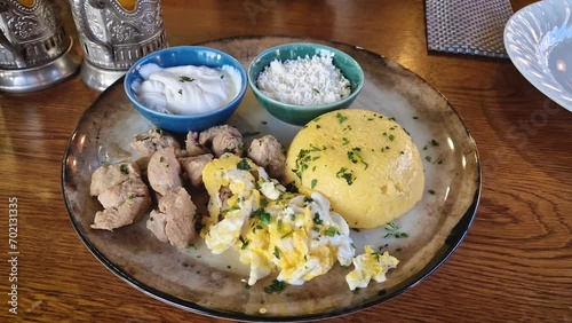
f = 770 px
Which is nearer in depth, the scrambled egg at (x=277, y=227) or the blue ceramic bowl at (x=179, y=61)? Of the scrambled egg at (x=277, y=227) and the blue ceramic bowl at (x=179, y=61), the one in front from the camera's view is the scrambled egg.
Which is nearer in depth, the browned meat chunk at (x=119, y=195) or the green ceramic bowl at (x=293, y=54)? Of the browned meat chunk at (x=119, y=195) and the green ceramic bowl at (x=293, y=54), the one in front from the camera's view is the browned meat chunk.
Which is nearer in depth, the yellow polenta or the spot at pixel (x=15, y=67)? Of the yellow polenta and the spot at pixel (x=15, y=67), the one in front from the camera's view is the yellow polenta.
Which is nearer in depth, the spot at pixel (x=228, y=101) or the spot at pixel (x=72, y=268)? Of the spot at pixel (x=228, y=101) and the spot at pixel (x=72, y=268), the one in front from the camera's view is the spot at pixel (x=72, y=268).
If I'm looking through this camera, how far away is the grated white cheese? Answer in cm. The grated white cheese is at a depth of 61.0 cm.
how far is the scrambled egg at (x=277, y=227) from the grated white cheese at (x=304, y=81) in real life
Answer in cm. The scrambled egg at (x=277, y=227) lies at a distance from the grated white cheese at (x=304, y=81) of about 15.6 cm.
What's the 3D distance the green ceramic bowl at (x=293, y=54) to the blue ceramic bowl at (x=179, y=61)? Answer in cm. The actual distance between the green ceramic bowl at (x=293, y=54) and the blue ceramic bowl at (x=179, y=61) is close to 9.5 cm.
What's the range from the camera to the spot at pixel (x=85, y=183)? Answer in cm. From the lens, the spot at pixel (x=85, y=183) is about 54.8 cm away.
